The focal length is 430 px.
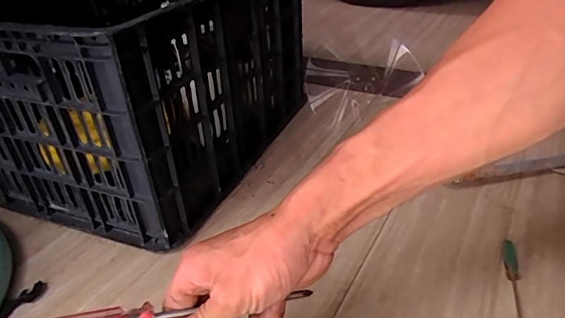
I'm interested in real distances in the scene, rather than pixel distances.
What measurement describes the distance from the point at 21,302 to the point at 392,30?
1.117 meters

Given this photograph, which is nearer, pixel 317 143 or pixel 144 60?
pixel 144 60

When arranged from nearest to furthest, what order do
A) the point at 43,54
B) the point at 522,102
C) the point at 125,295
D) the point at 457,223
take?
the point at 522,102 → the point at 43,54 → the point at 125,295 → the point at 457,223

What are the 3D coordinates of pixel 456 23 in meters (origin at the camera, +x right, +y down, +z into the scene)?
(0.536, -0.417, 1.297)

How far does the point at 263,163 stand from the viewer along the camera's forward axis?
69.7cm

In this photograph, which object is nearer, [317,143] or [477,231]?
[477,231]

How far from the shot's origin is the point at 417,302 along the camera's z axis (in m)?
0.462

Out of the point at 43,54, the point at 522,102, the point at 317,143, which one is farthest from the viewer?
the point at 317,143

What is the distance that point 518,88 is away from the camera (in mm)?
256

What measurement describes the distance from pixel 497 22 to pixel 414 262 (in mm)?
316

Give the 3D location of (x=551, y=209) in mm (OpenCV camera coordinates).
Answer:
(353, 66, 561)

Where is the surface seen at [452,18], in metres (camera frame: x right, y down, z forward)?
(0.527, -0.433, 1.301)

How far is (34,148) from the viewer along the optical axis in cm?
53.6

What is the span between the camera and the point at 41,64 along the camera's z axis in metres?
0.440

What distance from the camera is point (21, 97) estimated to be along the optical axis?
48.5 cm

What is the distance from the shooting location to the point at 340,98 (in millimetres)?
1631

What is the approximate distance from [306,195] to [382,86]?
1.436m

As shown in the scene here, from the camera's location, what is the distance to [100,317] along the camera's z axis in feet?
1.001

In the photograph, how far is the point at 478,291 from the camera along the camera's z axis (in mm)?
464

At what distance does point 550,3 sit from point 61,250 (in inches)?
22.78

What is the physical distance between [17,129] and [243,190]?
295 mm

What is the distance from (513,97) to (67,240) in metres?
0.547

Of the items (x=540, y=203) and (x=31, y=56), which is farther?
(x=540, y=203)
